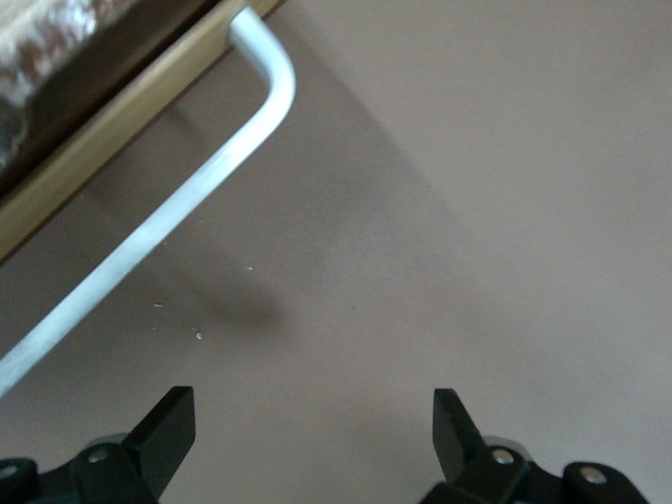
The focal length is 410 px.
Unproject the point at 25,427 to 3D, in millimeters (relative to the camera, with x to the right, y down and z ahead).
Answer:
(-191, 105, 246)

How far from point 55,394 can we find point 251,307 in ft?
0.425

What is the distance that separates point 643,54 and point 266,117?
35.7 cm

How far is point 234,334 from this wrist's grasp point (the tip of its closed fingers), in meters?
0.122

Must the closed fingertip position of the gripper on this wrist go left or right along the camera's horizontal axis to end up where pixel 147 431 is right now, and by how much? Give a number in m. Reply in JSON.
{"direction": "left", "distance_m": 0.048}

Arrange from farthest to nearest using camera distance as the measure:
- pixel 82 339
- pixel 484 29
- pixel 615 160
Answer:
1. pixel 615 160
2. pixel 484 29
3. pixel 82 339

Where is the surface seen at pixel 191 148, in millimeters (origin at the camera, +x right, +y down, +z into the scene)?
(-94, -69, 258)

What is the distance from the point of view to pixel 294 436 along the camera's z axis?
0.282 metres

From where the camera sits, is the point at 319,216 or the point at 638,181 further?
the point at 638,181

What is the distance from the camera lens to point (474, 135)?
0.299m

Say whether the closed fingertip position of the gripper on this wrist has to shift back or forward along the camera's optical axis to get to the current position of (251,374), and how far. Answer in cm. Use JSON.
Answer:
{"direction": "forward", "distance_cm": 11.0}

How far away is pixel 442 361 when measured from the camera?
0.997 feet

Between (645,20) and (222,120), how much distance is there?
1.124 ft

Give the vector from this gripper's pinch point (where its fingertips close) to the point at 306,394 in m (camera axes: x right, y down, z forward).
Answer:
(-0.013, 0.034, 0.118)

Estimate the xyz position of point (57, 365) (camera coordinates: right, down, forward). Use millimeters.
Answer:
(-174, 67, 248)

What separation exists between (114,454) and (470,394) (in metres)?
0.262

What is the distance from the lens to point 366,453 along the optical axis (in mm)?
295

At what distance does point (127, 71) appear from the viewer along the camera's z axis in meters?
0.127

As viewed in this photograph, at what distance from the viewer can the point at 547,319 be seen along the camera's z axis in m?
0.322

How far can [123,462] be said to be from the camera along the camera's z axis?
0.108 meters

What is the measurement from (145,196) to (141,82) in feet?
0.452

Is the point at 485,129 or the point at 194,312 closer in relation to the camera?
the point at 194,312

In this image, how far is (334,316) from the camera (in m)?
0.284

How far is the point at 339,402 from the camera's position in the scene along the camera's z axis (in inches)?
11.35

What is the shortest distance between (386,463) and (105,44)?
0.299m

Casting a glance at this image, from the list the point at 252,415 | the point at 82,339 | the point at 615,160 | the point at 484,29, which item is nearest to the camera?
the point at 82,339

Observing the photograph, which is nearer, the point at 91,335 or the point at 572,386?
the point at 91,335
